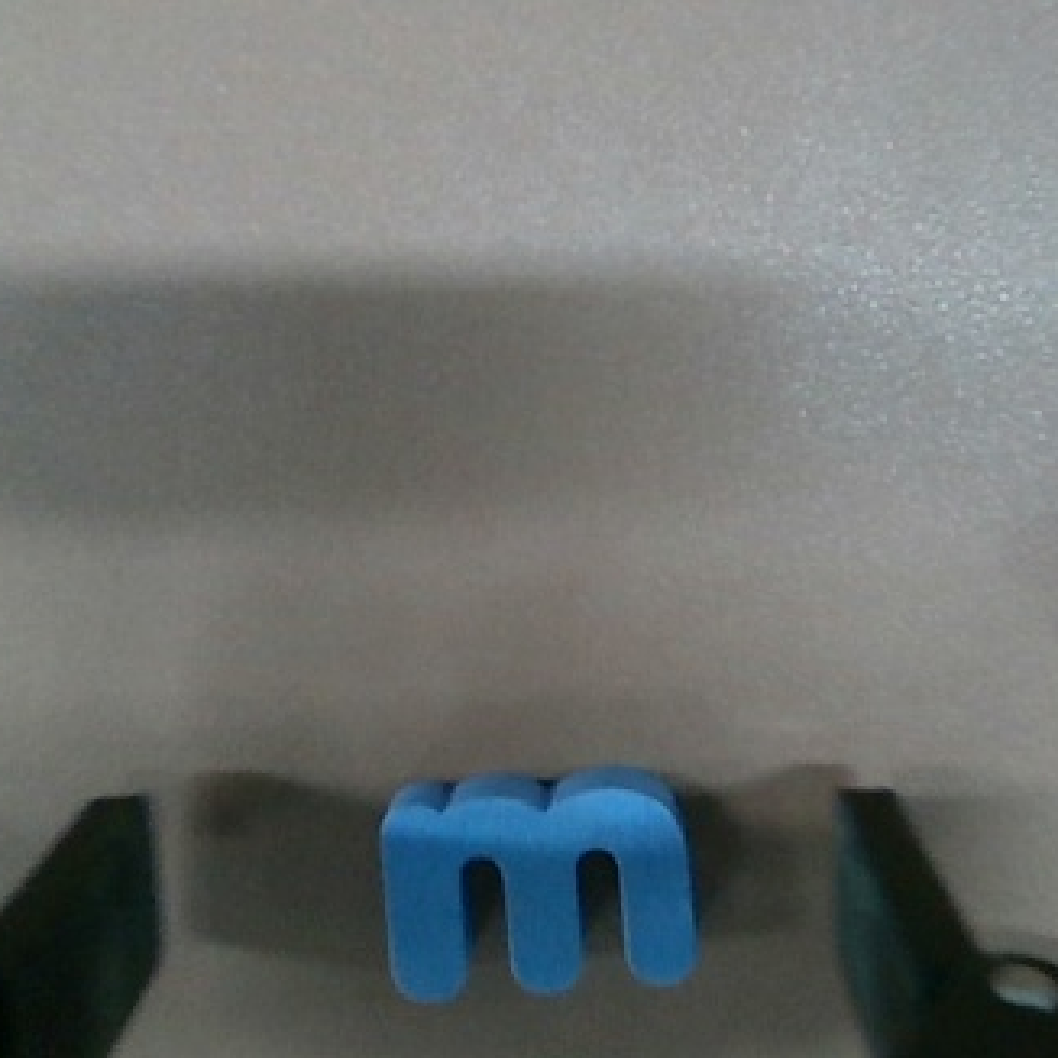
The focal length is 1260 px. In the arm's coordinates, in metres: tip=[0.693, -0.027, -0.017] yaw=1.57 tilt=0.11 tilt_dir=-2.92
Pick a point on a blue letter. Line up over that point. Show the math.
Blue letter: pixel (541, 875)
Going straight down, the gripper lands at: (497, 820)
Error right in the image ≈ 0.007 m
Error up in the image ≈ 0.000 m
Image right, in the arm's axes = (cos(yaw), sin(yaw)) = (cos(1.57), sin(1.57)) = (0.001, 1.000)
Image up, in the arm's axes = (-sin(yaw), cos(yaw)) = (-1.000, 0.001)
Move = error right * image right + error up * image up = 0.007 * (0.001, 1.000) + 0.000 * (-1.000, 0.001) = (0.000, 0.007) m
Target = tip + move = (0.693, -0.027) + (0.000, 0.007) = (0.693, -0.020) m
Distance to move = sqrt(0.000^2 + 0.007^2) = 0.007 m
Already lined up (within 0.02 m)? 0.007 < 0.02, so yes
